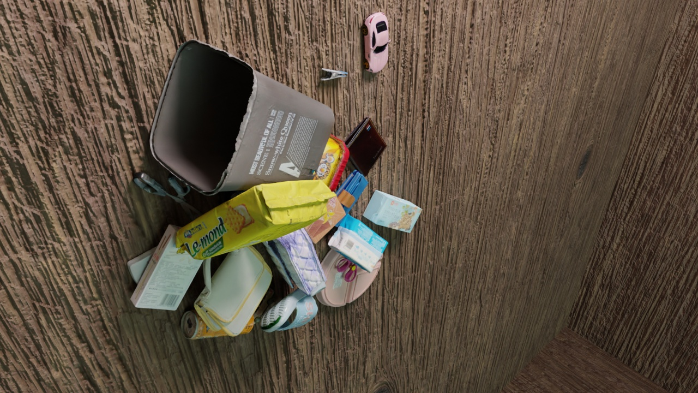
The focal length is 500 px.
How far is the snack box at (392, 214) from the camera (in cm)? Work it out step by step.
Opposite edges: (368, 203), (417, 220)
Physical size ~ 13.4 cm
Size in the image = sqrt((417 - 368)**2 + (220 - 203)**2) = 52 px
Depth = focal length * physical size / size in the image = 500 * 13.4 / 52 = 128.8 cm
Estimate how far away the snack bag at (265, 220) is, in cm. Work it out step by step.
Opposite edges: (176, 246), (334, 193)
Physical size ~ 27.5 cm
Size in the image = sqrt((334 - 176)**2 + (246 - 193)**2) = 167 px
Depth = focal length * physical size / size in the image = 500 * 27.5 / 167 = 82.3 cm
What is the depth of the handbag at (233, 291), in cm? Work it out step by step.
Opposite edges: (234, 250), (234, 336)
Physical size ~ 16.7 cm
Size in the image = 336 - 250 = 86 px
Depth = focal length * physical size / size in the image = 500 * 16.7 / 86 = 97.1 cm
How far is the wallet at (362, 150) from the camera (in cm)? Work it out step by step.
Opposite edges: (377, 129), (351, 163)
Physical size ~ 9.7 cm
Size in the image = sqrt((377 - 351)**2 + (163 - 129)**2) = 43 px
Depth = focal length * physical size / size in the image = 500 * 9.7 / 43 = 112.8 cm
